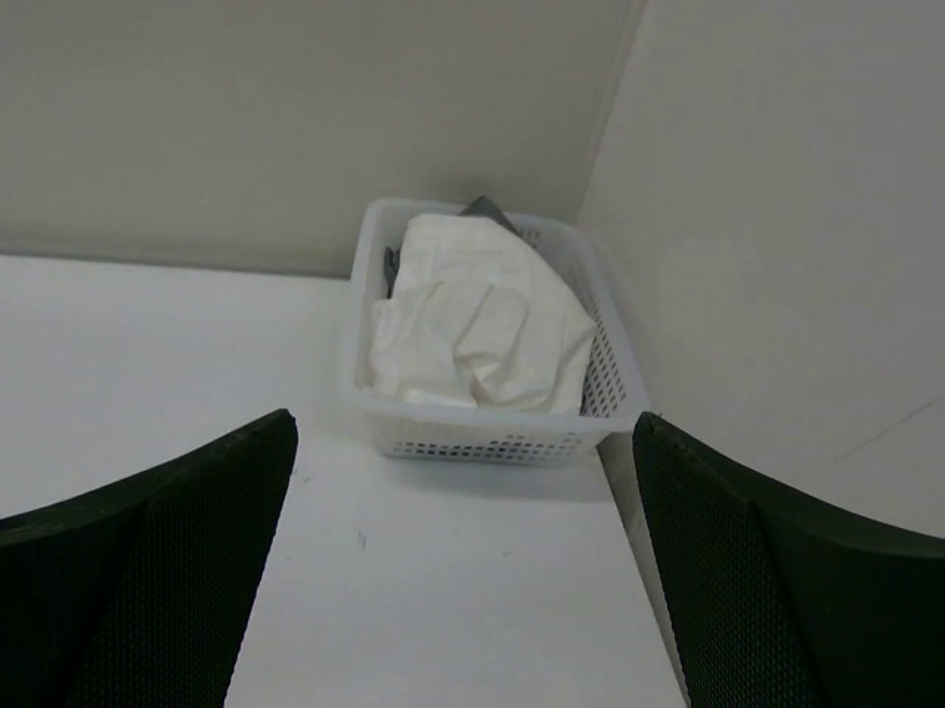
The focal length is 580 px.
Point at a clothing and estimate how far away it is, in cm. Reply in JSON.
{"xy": [480, 319], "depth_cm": 55.9}
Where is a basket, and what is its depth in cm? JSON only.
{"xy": [488, 440], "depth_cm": 50.3}
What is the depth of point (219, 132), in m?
0.608
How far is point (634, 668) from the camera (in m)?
0.427
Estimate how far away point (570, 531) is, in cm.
50.7
